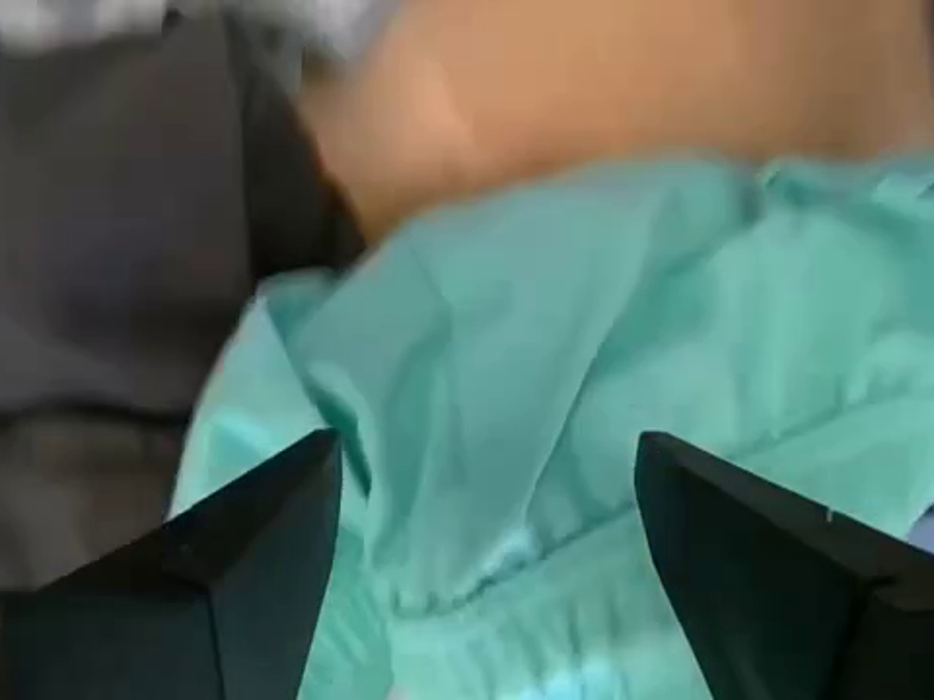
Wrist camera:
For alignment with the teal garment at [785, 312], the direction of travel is right.
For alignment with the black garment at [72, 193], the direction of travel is left.
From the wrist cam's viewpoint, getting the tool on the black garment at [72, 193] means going up.
